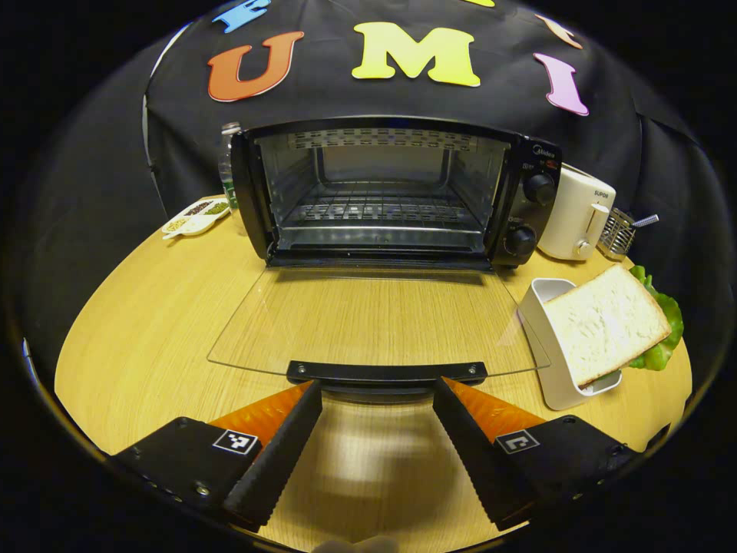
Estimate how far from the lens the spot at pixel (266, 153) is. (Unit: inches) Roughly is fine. 8 inches.
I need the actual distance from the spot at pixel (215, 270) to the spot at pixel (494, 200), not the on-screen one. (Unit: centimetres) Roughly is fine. 37 centimetres.
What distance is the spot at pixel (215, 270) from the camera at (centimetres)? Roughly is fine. 31 centimetres.
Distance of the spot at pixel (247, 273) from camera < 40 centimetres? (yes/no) Yes.
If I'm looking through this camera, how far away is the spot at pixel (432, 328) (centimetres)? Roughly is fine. 22 centimetres.
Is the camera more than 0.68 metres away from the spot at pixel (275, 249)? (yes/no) No.
